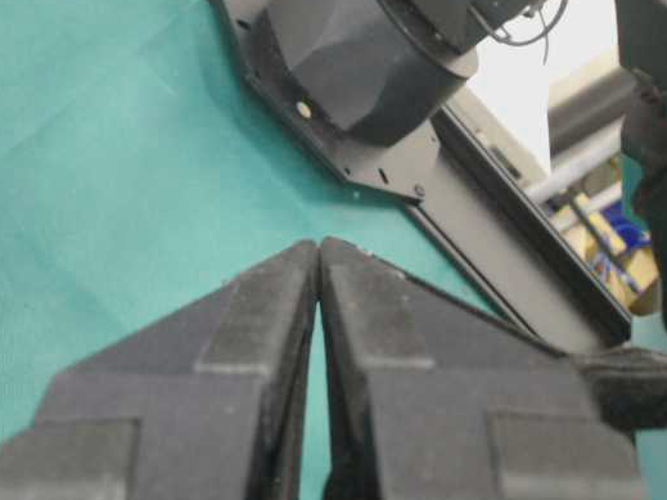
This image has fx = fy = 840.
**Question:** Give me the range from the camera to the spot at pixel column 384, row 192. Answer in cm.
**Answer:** 53.2 cm

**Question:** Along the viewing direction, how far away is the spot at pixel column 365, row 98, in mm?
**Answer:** 507 mm

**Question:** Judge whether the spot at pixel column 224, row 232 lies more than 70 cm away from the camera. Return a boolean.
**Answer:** false

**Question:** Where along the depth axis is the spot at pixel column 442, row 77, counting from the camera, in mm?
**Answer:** 502 mm

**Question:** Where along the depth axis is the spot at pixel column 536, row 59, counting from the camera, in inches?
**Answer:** 47.9 in

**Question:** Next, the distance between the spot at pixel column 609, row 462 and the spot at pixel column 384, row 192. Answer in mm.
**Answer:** 458 mm

